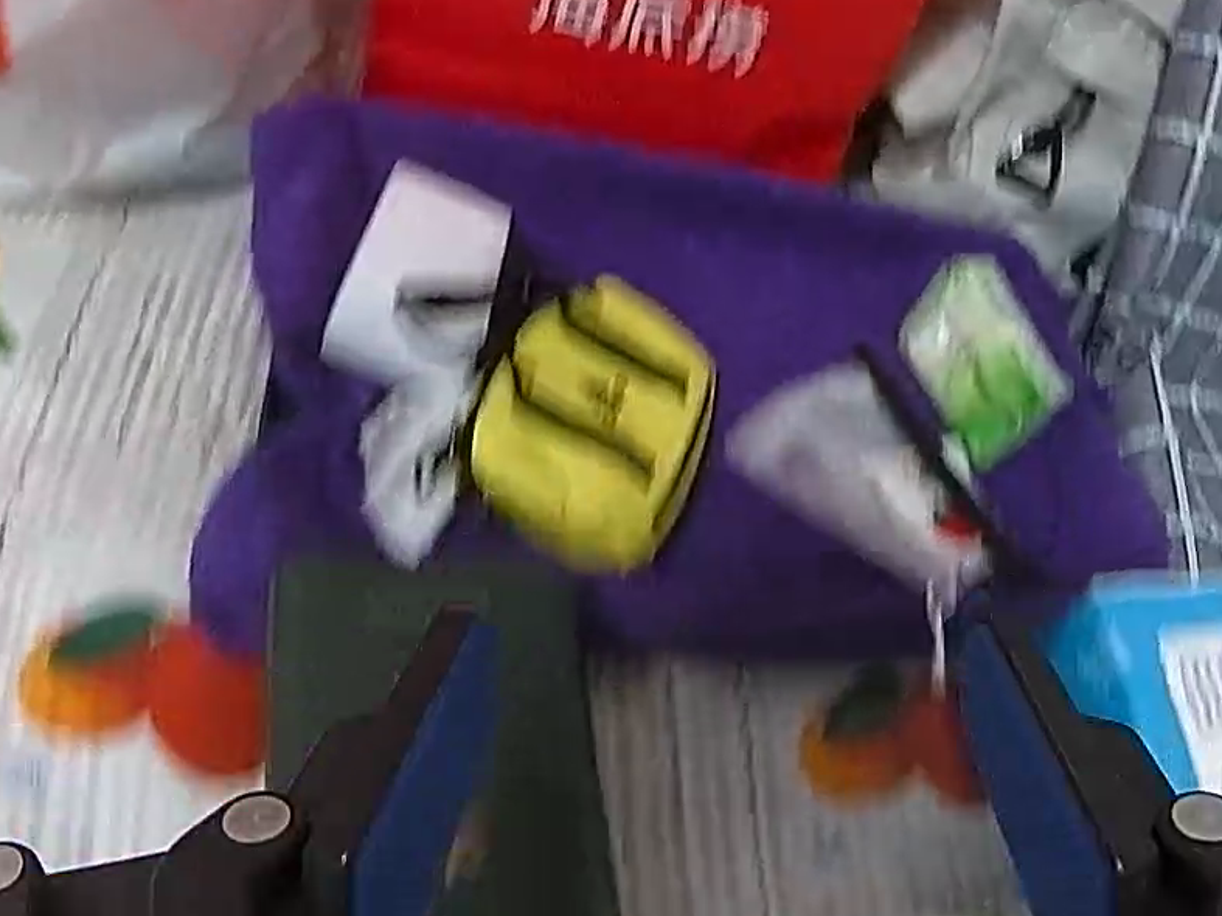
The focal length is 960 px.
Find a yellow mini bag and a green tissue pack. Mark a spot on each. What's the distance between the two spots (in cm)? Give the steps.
Yellow mini bag: pixel (592, 421), depth ≈ 30.4 cm
Green tissue pack: pixel (980, 359), depth ≈ 38.8 cm
Offset in the image plane ≈ 15.0 cm
Depth offset = 38.8 − 30.4 = 8.4 cm
Total distance = √(offset in the image plane² + depth offset²) = √(15.0² + 8.4²) = 17.2 cm
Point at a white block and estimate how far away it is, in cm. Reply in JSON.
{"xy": [413, 258], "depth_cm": 30.1}
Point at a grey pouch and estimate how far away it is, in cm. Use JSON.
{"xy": [840, 452], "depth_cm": 36.2}
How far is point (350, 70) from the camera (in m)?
0.387
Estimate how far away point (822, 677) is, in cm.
31.5
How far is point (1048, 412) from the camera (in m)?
0.378
